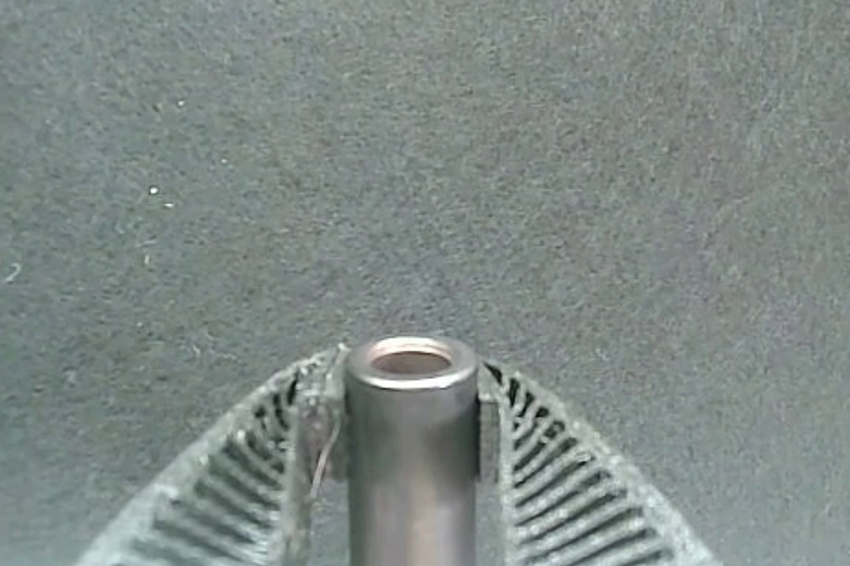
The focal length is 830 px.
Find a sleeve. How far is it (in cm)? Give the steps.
Pixel: (411, 493)
Edges: (346, 475), (479, 475)
Span in pixels = 479 - 346 = 133 px
Actual span ≈ 2.0 cm
Distance from the camera = focal length * actual span / span in pixels = 830 * 2.0 / 133 = 12.5 cm
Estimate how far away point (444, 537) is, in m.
0.123
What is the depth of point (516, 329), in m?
0.198
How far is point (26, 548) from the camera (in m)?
0.151
